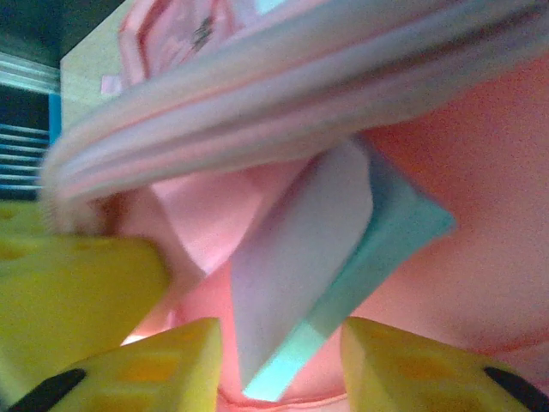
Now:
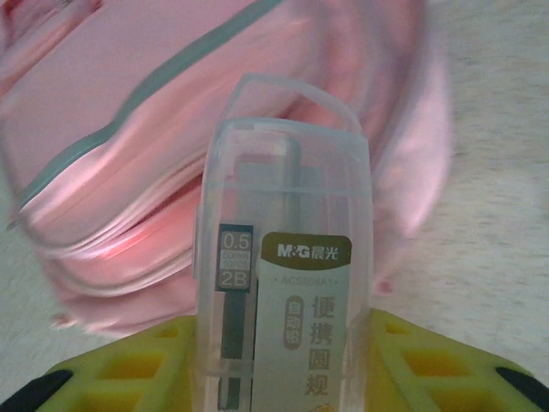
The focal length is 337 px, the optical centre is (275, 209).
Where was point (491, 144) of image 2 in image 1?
out of view
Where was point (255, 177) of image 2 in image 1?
moved
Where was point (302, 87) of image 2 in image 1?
out of view
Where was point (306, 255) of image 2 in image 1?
out of view
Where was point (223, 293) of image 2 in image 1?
moved
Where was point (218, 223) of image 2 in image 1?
moved
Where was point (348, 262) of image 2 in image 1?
moved
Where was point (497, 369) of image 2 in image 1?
on the gripper
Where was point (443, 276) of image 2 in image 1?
out of view
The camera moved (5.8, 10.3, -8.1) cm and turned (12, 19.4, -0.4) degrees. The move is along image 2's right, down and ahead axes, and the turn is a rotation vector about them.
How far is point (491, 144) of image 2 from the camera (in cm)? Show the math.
Same point in image 1: out of view, so can't triangulate
Estimated depth ≈ 22.8 cm
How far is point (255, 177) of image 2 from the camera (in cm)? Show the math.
Same point in image 1: it moved, so can't triangulate
Estimated depth ≈ 8.2 cm
